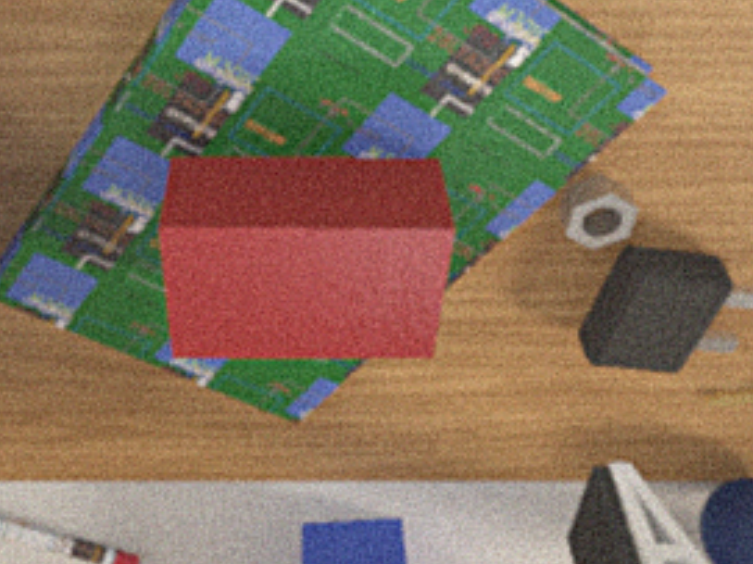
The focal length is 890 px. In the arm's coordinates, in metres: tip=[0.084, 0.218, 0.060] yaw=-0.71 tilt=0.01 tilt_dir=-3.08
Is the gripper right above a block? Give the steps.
Block: at (304, 256)
Where the gripper would land: (282, 10)
Gap right in the picture ≈ 0.006 m
Gap up in the picture ≈ -0.056 m
Picture right, in the arm's axes = (cos(yaw), sin(yaw)) = (cos(-0.71), sin(-0.71)) = (0.758, -0.652)
Picture up, in the arm's axes = (-sin(yaw), cos(yaw)) = (0.652, 0.758)
Move = gap right × picture right + gap up × picture up = 0.006 × (0.758, -0.652) + (-0.056) × (0.652, 0.758) = (-0.032, -0.046) m
Goal = tip + move = (0.084, 0.218) + (-0.032, -0.046) = (0.052, 0.172) m
Length of the move = √((-0.032)² + (-0.046)²) = 0.056 m
Lined up (within 0.02 m)? 0.056 ≥ 0.02, so no
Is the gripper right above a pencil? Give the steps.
Pencil: at (29, 534)
Where the gripper would land: (282, 10)
Gap right in the picture ≈ -0.108 m
Gap up in the picture ≈ -0.252 m
Picture right, in the arm's axes = (cos(yaw), sin(yaw)) = (cos(-0.71), sin(-0.71)) = (0.758, -0.652)
Picture up, in the arm's axes = (-sin(yaw), cos(yaw)) = (0.652, 0.758)
Move = gap right × picture right + gap up × picture up = -0.108 × (0.758, -0.652) + (-0.252) × (0.652, 0.758) = (-0.246, -0.121) m
Goal = tip + move = (0.084, 0.218) + (-0.246, -0.121) = (-0.162, 0.097) m
Length of the move = √((-0.246)² + (-0.121)²) = 0.274 m
Lined up (within 0.02 m)? 0.274 ≥ 0.02, so no
